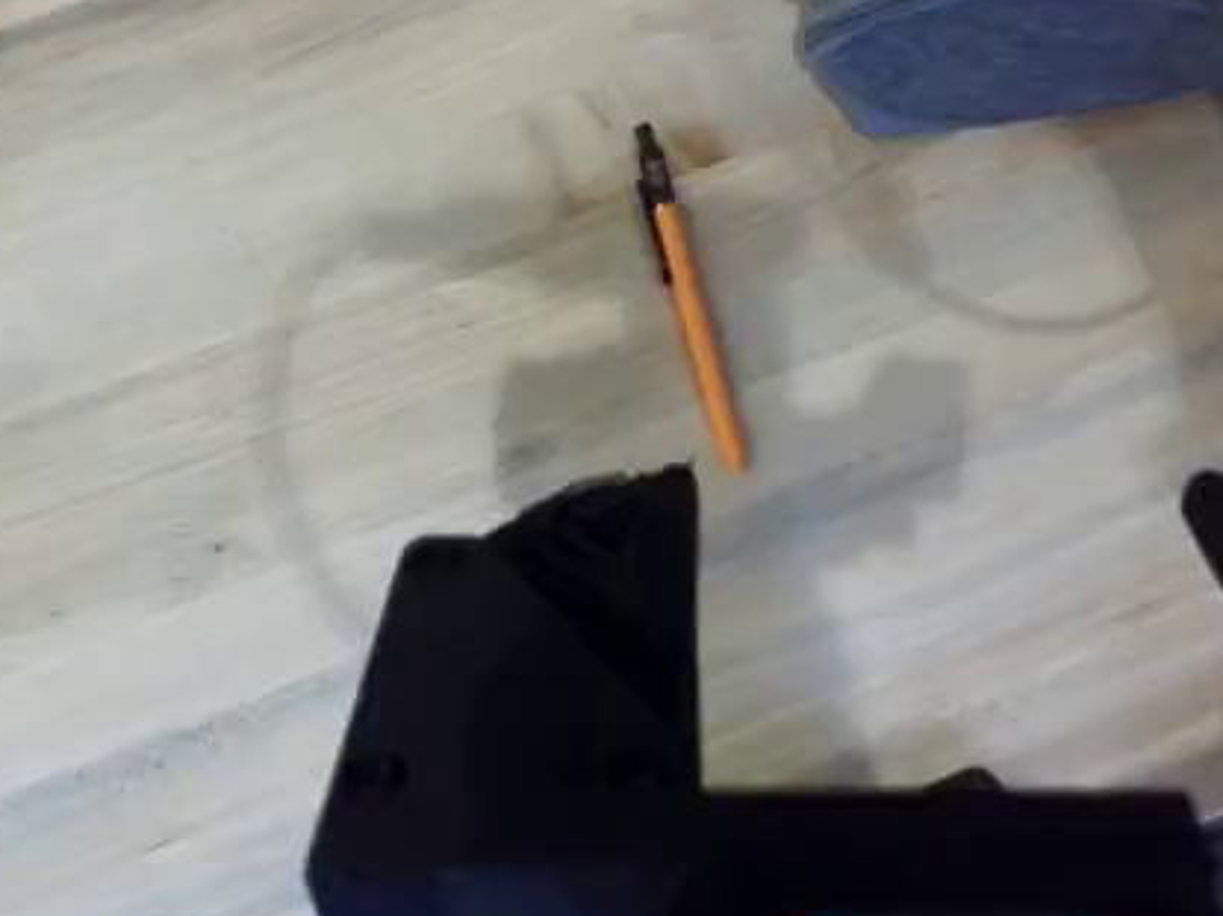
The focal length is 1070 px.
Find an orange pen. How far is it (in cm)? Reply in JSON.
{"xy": [688, 331], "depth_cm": 44.0}
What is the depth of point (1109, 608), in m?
0.48
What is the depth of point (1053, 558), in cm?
47.5
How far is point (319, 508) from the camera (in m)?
0.43
